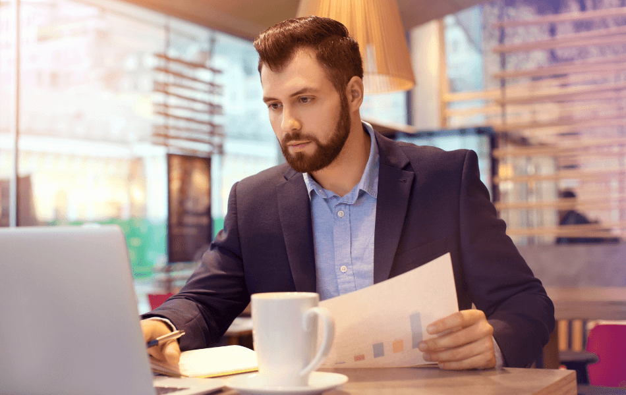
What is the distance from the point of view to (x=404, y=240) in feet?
4.89

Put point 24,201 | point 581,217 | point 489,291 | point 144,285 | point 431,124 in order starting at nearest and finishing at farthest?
point 489,291 → point 24,201 → point 144,285 → point 581,217 → point 431,124

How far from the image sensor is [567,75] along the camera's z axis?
21.2 feet

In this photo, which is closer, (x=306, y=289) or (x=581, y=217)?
(x=306, y=289)

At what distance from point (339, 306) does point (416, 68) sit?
22.0 feet

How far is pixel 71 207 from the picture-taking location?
13.1 ft

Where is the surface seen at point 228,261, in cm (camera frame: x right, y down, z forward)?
(-23, 18, 160)

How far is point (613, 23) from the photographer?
19.6 ft

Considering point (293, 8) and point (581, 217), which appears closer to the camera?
point (293, 8)

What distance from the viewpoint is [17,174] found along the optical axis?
360 centimetres

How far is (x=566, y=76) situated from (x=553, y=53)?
1.93ft

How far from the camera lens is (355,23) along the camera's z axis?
91.0 inches

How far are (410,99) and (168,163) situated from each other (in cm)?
378

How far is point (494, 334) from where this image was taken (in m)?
1.14

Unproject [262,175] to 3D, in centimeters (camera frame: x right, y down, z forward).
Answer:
(-15, -7, 173)

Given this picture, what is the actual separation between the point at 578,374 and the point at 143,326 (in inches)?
74.3

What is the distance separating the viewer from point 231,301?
5.05ft

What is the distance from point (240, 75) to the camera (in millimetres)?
5273

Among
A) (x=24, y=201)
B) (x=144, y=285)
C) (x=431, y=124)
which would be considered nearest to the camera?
(x=24, y=201)

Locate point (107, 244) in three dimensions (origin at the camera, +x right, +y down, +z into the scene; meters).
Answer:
(-0.26, 0.06, 0.72)

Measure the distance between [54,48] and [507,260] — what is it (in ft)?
11.6

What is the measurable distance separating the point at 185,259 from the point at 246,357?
12.7ft

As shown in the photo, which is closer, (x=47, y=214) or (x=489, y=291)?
(x=489, y=291)
